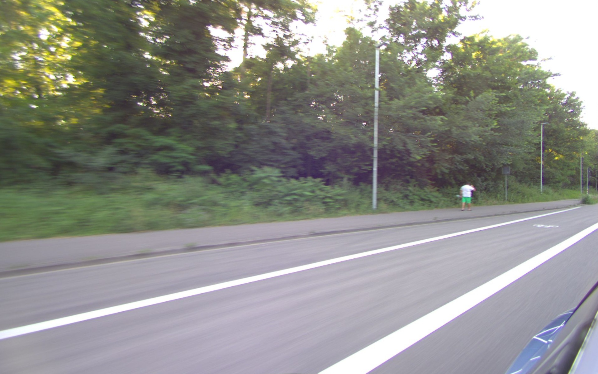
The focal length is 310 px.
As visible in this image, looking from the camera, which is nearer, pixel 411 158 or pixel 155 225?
pixel 155 225

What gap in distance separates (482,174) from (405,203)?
500 inches

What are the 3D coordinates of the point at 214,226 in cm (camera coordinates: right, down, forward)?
(-272, 139, 1044)

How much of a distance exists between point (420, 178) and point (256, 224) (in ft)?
46.2

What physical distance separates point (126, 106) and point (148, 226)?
903 centimetres

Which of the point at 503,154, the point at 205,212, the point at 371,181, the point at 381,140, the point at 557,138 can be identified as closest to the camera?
the point at 205,212

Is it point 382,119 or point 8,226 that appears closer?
point 8,226

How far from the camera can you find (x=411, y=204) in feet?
61.5

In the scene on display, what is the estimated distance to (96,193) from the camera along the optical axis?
10818mm

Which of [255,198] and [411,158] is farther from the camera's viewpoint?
[411,158]

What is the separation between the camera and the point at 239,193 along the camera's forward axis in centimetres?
1400

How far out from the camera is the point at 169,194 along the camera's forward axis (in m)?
12.2

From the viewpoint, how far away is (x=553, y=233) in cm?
999

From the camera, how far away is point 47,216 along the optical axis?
8.42m

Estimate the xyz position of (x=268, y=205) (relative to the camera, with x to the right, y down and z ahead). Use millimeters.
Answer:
(-1185, 950, 13960)

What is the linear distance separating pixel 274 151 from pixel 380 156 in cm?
633

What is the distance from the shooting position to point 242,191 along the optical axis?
14.2m

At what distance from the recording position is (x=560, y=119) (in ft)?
138

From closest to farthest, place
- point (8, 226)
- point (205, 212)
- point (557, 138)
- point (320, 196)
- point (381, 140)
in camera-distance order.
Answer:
point (8, 226)
point (205, 212)
point (320, 196)
point (381, 140)
point (557, 138)

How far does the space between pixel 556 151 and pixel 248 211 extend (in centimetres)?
5790

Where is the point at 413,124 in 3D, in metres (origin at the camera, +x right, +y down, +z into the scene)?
(6.68, -3.20, 17.50)

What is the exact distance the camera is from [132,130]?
1486 centimetres

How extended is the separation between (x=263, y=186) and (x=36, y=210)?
7793mm
